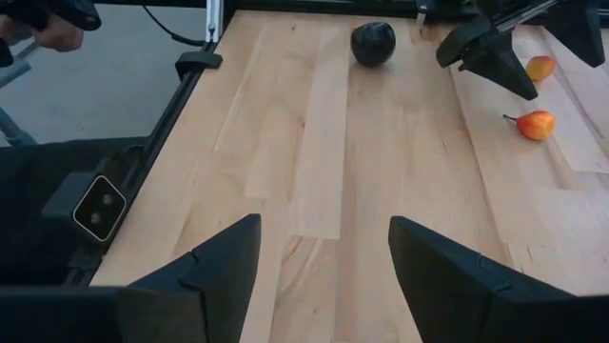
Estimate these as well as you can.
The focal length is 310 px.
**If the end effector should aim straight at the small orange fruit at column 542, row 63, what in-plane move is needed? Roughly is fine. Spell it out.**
Twelve inches right; two inches up.

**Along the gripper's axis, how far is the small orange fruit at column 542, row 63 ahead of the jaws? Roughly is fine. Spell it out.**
Thirteen inches.

